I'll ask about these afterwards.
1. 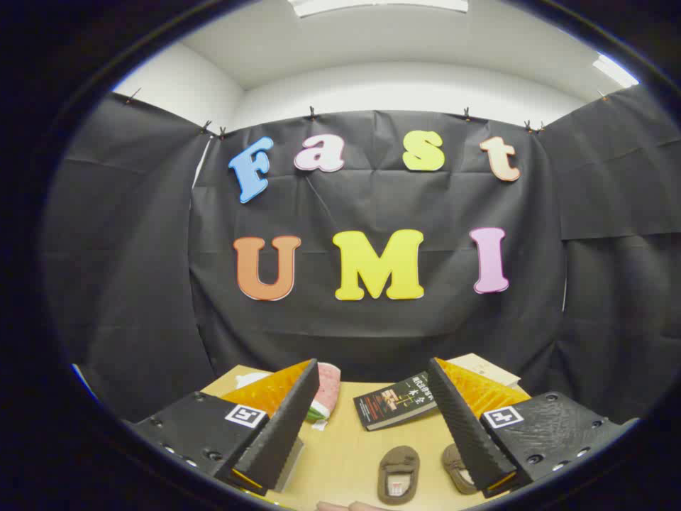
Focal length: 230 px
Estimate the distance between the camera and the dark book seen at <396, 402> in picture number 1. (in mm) 508
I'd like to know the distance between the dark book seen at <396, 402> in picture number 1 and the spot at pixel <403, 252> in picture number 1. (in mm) 634
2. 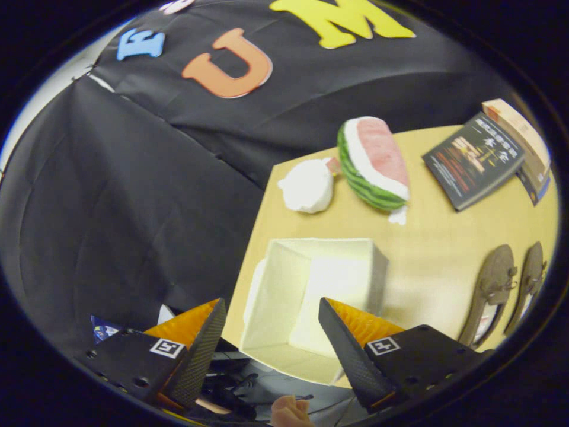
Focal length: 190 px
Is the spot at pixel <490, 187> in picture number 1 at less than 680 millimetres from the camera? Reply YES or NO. NO
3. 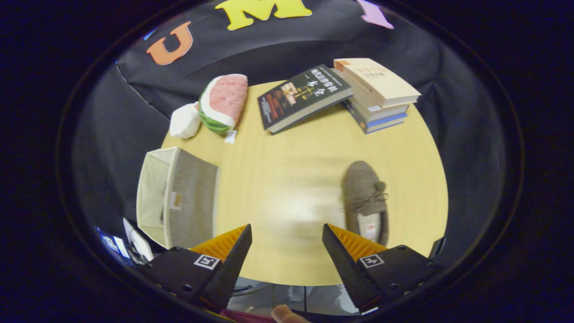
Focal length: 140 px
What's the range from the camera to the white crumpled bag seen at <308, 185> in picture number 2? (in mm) 473
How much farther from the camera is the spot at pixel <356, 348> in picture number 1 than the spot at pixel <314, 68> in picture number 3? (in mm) 513
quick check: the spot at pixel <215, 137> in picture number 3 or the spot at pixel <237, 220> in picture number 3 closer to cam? spot at pixel <237, 220> in picture number 3
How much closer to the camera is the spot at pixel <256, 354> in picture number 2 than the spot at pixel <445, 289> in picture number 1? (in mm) 572
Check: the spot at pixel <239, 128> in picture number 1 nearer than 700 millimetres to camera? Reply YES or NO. NO
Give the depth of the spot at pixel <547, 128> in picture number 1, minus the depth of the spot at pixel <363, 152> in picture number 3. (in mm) 382
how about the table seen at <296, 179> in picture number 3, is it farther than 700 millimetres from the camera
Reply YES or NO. NO
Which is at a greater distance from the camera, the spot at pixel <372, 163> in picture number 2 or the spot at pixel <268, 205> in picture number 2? spot at pixel <268, 205> in picture number 2
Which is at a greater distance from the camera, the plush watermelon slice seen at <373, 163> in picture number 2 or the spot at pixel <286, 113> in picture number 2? spot at pixel <286, 113> in picture number 2
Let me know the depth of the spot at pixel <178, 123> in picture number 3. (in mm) 398
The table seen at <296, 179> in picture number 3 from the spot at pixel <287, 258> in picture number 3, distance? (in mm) 225
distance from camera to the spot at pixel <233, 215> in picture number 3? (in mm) 334
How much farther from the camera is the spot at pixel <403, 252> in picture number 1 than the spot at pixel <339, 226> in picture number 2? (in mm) 410
